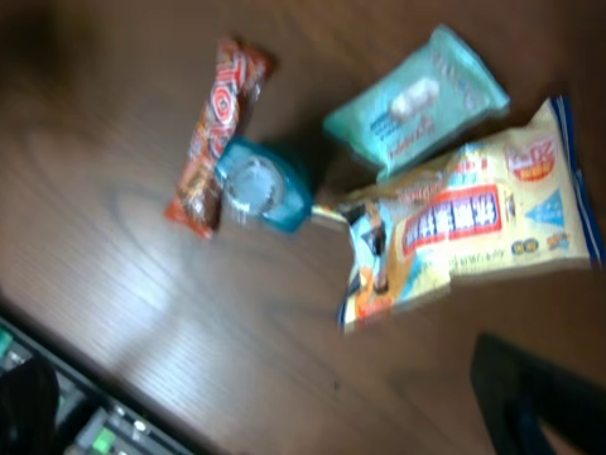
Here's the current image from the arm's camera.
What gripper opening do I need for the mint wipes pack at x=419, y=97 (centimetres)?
Around 7.5 centimetres across.
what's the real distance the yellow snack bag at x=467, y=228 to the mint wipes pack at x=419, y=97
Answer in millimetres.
I'd say 112 millimetres.
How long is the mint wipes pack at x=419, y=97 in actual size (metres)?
I'd guess 0.126 metres.
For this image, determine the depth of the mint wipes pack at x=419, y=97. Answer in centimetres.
About 32.7 centimetres.
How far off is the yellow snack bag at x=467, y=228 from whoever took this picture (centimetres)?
About 33.0 centimetres from the camera.
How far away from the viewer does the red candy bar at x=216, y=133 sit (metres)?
Roughly 0.368 metres from the viewpoint.
